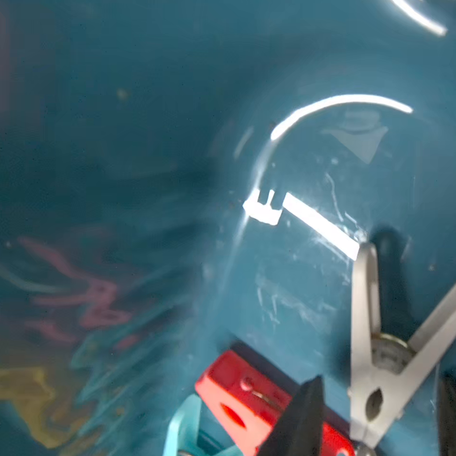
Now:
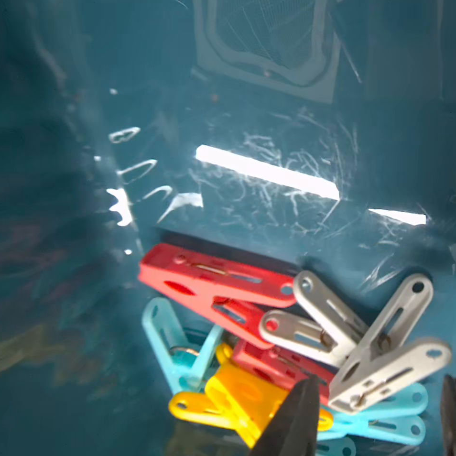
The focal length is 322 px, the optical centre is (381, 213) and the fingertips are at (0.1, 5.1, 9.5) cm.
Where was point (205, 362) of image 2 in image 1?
out of view
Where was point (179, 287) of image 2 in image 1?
[234, 415]
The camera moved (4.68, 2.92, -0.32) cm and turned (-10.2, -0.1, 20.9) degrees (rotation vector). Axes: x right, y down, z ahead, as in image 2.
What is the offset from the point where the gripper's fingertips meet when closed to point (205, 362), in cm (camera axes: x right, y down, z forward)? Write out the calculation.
In image 1: out of view, so can't triangulate
Depth by eye ≈ 13.8 cm
Right of the camera ≈ -7.5 cm
Down from the camera ≈ 6.0 cm
From the fingertips = (right, down, depth) − fingertips = (-7.5, 6.0, 13.8) − (0.1, 5.1, 9.5) = (-7.6, 0.9, 4.3) cm
Between the fingers? no
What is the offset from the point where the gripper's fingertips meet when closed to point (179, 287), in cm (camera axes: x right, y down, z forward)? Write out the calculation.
In image 1: (234, 415)
Lens distortion: small
Without the rotation = (234, 415) rotated by (10.2, 0.1, -20.9) degrees = (313, 377)
Shift in x = 313 − 179 = 134 px
Pixels from centre = 313 − 381 = -68 px
Depth = (focal length × move right − pixels from centre × move ahead) ÷ shift = (322 × 4.68 − (-68) × (-0.32)) ÷ 134 = (1506.96 − 21.76) ÷ 134 = 1485.2 ÷ 134 = 11.1 cm
Right of the camera ≈ -6.9 cm
Down from the camera ≈ 2.4 cm
From the fingertips = (right, down, depth) − fingertips = (-6.9, 2.4, 11.1) − (0.1, 5.1, 9.5) = (-7.0, -2.7, 1.6) cm
Between the fingers? no
